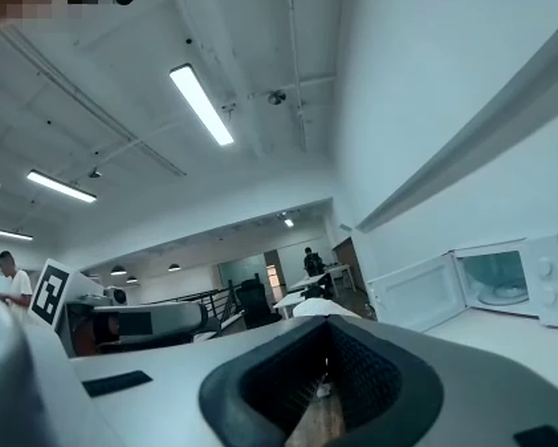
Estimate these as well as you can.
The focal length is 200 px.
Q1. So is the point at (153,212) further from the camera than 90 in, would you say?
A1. yes

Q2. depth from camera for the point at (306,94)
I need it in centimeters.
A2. 163.5 cm

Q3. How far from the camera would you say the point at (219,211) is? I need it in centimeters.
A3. 282.7 cm

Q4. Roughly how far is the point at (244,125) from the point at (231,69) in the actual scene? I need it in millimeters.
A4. 725 mm

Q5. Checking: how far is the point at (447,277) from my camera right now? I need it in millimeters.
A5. 482 mm

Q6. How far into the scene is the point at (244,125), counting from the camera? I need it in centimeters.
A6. 201.5 cm

